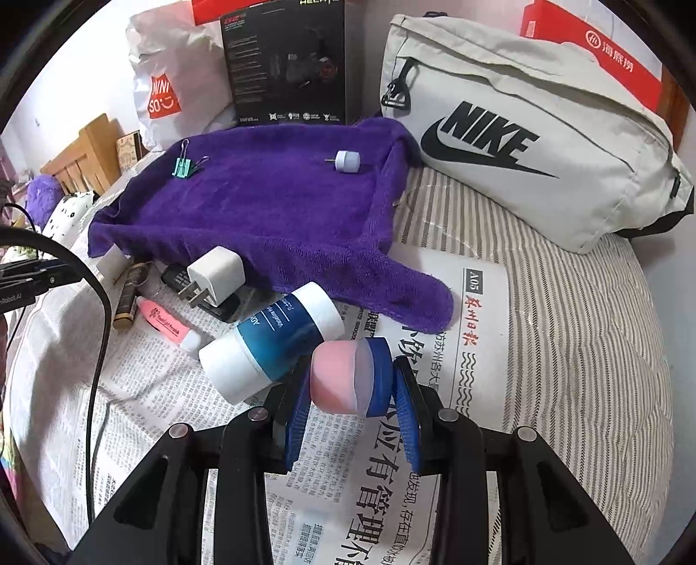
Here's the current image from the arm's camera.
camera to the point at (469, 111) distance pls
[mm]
Approx. 193 mm.
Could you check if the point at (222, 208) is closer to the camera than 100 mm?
No.
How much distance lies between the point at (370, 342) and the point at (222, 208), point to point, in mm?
Approx. 212 mm.
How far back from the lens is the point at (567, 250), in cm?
Approx. 21.1 cm.
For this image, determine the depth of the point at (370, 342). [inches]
Approx. 4.5 in.
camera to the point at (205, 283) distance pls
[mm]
Approx. 146 mm.
